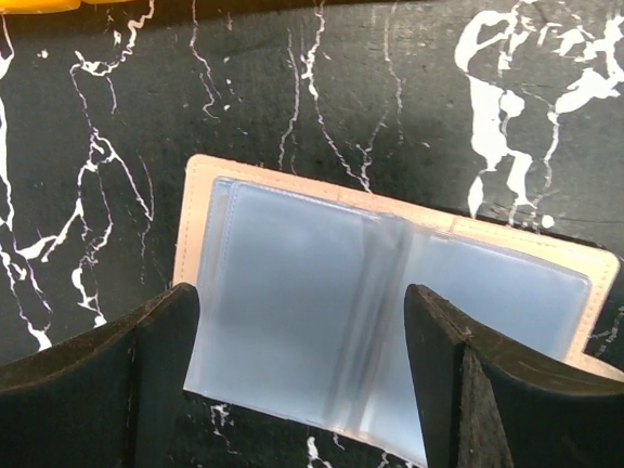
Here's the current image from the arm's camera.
Question: Determine whether point (238, 335) is located at a distance greater than 32 centimetres from the camera. Write 1 for yes and 0 for no.
Answer: 0

Question: what is distance of point (377, 341) to the camera
In cm, please. Roughly is fine. Say it as you would aloud.
Answer: Nineteen centimetres

Question: If you stretched a string from point (371, 36) straight to point (587, 354), how long would it be? In cm, please. Roughly is fine. Say it as you would aloud.
Answer: Fourteen centimetres

Question: what is distance of point (587, 354) to the camera
In cm, please. Roughly is fine. Say it as you would aloud.
Answer: Seventeen centimetres

Question: Quick one: point (350, 459) nearer the lens than point (371, 36)? Write 1 for yes and 0 for no.
Answer: 0

Question: Please estimate how far point (551, 223) lies from point (377, 341). In cm, please. Roughly is fine. Say it as you would aloud.
Answer: Eight centimetres

Question: For this image, is point (428, 170) less than 12 centimetres away from the camera? Write 1 for yes and 0 for no.
Answer: 0

Question: Could you check if point (551, 223) is closer to the camera than 7 centimetres? Write 1 for yes and 0 for no.
Answer: 0

